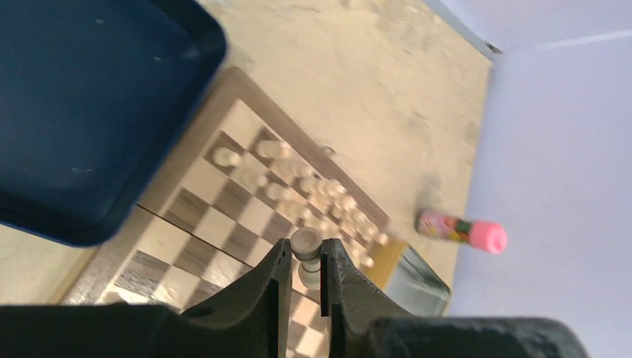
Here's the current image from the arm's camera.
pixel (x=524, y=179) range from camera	65 cm
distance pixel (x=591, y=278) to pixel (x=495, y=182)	23 cm
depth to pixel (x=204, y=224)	31 cm
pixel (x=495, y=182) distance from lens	69 cm
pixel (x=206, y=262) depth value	31 cm
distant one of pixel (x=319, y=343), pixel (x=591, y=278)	Pixel (x=591, y=278)
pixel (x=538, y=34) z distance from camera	61 cm
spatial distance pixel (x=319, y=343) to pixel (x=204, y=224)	22 cm
